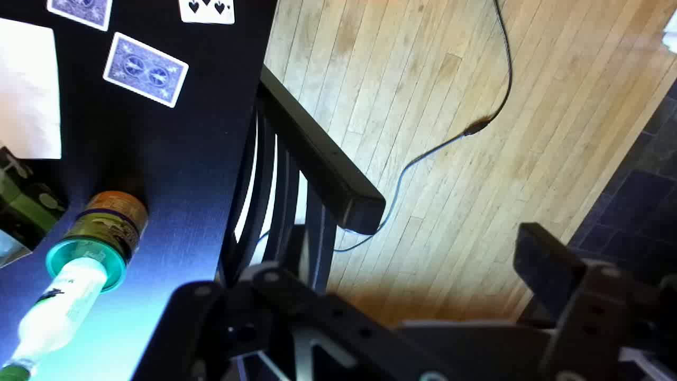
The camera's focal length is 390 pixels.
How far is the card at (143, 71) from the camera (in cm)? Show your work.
True span ≈ 6.3 cm
Endpoints: (135, 92), (153, 48)
Span in the image = √((153 − 135)² + (92 − 48)²) = 48 px
Depth = focal length × true span / span in the image = 390 × 6.3 / 48 = 51.2 cm
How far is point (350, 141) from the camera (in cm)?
145.4
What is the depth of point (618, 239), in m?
1.961
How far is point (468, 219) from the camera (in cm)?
173.7
